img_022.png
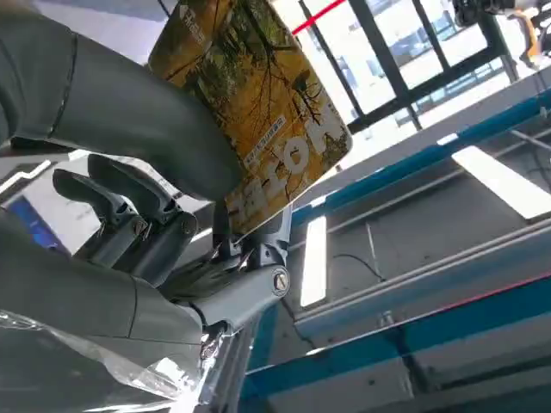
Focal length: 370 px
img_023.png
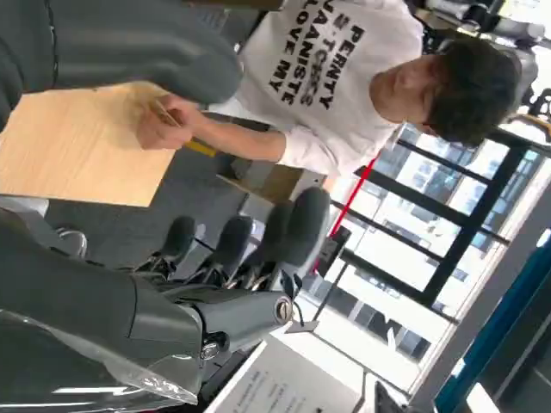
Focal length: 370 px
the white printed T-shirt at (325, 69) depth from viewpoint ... 3 feet
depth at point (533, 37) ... 6 feet
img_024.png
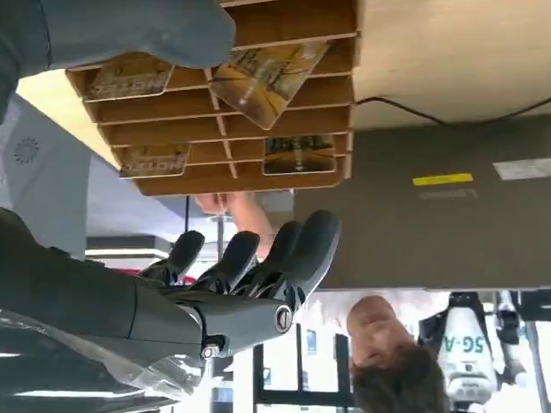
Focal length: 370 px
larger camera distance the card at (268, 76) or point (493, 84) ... point (493, 84)
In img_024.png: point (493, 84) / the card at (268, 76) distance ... 1 foot
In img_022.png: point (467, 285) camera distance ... 7 feet
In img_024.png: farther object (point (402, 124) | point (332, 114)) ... point (402, 124)
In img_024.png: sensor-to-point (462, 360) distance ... 6 feet
